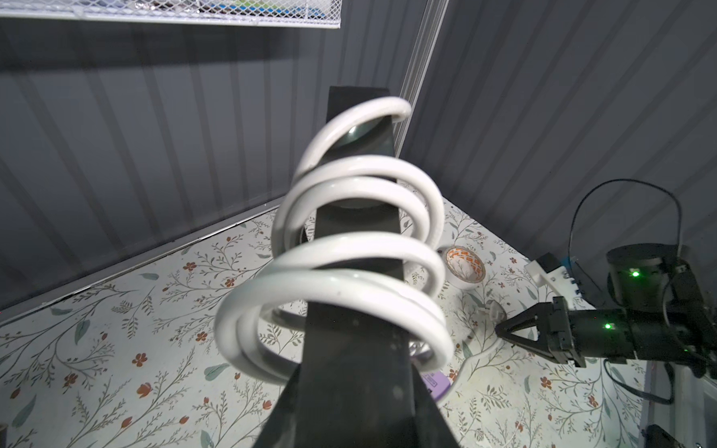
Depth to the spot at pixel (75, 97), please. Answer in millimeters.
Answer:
roughly 310 mm
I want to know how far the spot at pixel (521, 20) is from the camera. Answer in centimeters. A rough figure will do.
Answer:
roughly 54 cm
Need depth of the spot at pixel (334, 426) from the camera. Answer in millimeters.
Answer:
roughly 63 mm
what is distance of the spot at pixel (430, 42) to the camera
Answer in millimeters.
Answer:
roughly 659 mm
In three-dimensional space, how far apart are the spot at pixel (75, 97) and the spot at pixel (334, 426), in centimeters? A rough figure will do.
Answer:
roughly 45 cm
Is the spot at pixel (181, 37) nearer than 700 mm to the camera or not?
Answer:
yes
